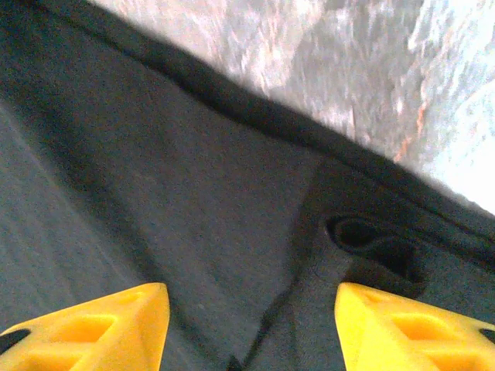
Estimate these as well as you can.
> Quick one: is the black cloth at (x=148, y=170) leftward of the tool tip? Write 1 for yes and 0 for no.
1
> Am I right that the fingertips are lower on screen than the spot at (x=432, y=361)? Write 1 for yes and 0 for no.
0.
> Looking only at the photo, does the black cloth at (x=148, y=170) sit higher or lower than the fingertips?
Higher.
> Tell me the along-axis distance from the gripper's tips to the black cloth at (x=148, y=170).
0.044 m forward.
